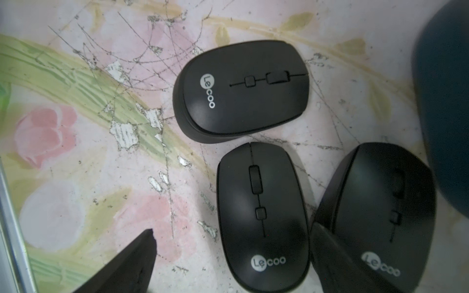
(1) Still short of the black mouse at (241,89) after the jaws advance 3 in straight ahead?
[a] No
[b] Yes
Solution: [a]
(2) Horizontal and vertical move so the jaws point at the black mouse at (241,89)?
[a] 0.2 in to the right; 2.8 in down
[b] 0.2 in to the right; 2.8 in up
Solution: [b]
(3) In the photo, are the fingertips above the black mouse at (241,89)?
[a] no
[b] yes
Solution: [a]
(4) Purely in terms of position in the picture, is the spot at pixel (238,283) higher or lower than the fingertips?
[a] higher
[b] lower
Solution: [b]
